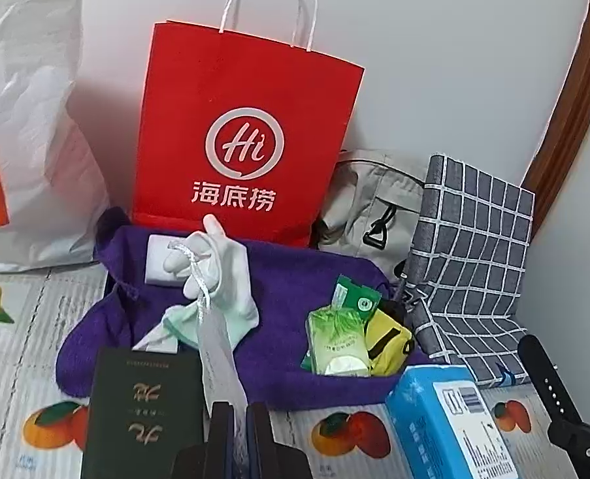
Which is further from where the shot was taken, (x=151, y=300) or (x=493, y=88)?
(x=493, y=88)

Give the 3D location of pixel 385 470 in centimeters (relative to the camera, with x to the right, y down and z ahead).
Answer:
(9.0, 20.4, 31.6)

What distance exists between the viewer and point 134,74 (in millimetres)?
452

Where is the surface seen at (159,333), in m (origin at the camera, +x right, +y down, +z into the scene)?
(-0.121, 0.083, 0.338)

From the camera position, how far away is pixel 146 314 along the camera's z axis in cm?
37.6

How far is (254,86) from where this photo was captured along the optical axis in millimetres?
399

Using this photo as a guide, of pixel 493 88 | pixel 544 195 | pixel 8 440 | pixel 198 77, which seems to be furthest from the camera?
pixel 544 195

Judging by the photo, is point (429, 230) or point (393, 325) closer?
point (393, 325)

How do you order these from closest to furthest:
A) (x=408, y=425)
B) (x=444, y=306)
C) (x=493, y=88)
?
(x=408, y=425) < (x=444, y=306) < (x=493, y=88)

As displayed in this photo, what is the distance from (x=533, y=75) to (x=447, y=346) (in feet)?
1.749

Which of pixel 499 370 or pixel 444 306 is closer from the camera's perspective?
pixel 499 370

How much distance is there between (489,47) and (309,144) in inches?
15.58

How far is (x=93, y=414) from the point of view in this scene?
214 millimetres

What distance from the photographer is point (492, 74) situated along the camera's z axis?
0.588 meters

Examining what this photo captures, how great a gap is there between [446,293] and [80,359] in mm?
463

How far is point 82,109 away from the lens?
17.79 inches

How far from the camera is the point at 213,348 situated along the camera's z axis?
138mm

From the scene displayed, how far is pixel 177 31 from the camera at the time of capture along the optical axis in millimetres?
348

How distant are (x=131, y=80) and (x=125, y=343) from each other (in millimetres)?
331

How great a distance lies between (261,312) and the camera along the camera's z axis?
1.435ft

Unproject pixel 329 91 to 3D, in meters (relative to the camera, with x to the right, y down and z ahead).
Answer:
(0.042, -0.165, 0.425)

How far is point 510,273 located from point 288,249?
37.1 centimetres

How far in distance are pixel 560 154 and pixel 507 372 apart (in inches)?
18.70
